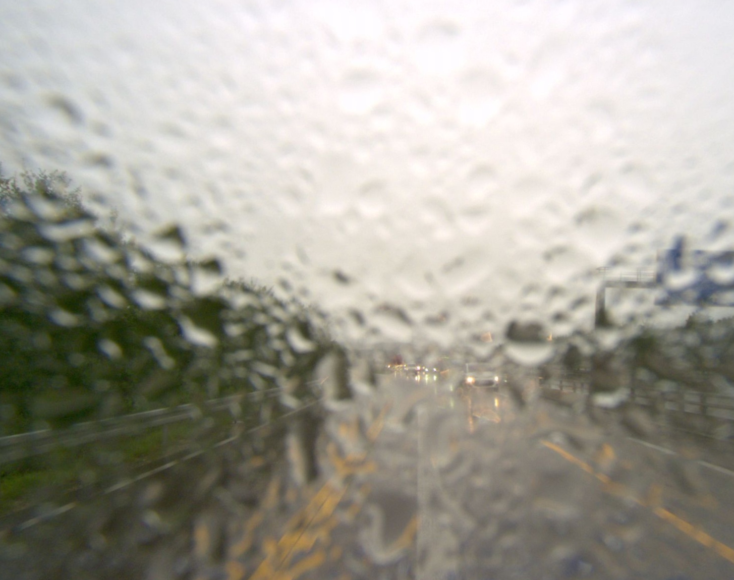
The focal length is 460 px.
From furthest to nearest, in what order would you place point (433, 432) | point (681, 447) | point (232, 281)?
point (232, 281) > point (433, 432) > point (681, 447)

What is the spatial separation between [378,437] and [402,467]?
3.23 metres

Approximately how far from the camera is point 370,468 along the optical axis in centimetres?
713

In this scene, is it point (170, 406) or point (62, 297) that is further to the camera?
point (170, 406)

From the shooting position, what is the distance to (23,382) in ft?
35.7

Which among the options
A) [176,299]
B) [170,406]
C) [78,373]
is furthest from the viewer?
[176,299]

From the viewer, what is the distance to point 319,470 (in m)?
7.16

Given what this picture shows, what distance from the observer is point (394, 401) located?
20.0 m

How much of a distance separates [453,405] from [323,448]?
34.2ft

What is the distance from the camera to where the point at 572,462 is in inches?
285

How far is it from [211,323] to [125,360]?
7.11 m

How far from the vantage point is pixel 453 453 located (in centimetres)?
848

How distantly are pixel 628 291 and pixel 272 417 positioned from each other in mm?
30490

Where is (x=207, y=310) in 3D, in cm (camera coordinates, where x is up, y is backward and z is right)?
(-115, -2309, -745)

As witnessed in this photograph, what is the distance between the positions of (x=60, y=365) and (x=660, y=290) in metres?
36.5

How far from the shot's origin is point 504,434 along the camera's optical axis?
34.5 ft

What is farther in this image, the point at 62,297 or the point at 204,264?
the point at 204,264

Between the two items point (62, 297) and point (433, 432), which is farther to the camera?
point (62, 297)

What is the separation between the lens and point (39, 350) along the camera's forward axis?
458 inches

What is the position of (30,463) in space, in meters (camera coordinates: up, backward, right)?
(-2.29, -6.21, -4.32)

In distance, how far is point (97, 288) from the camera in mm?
13988

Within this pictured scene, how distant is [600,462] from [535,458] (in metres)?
1.09

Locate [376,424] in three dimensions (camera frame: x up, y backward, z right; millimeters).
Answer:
(-3777, -12468, 282)
